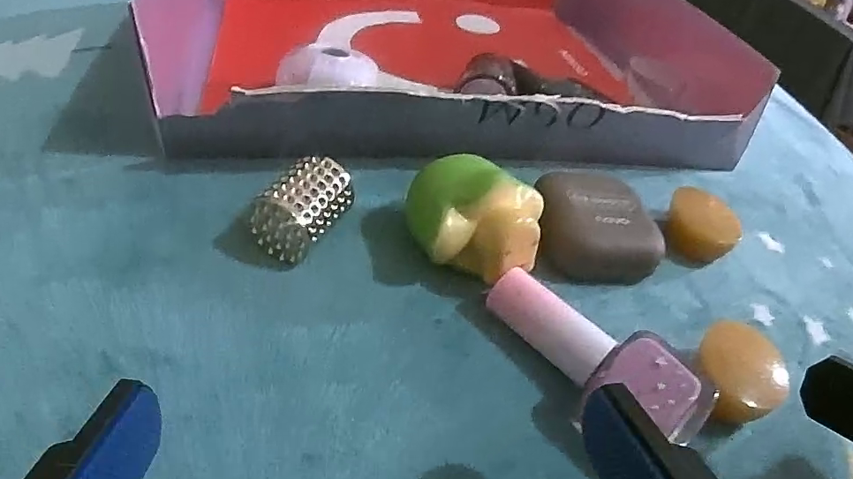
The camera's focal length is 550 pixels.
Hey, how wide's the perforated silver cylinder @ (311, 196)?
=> 0.9 inches
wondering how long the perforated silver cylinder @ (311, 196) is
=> 1.5 inches
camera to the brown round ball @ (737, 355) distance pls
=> 5.7 inches
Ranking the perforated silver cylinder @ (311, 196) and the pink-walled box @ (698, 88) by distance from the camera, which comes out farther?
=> the pink-walled box
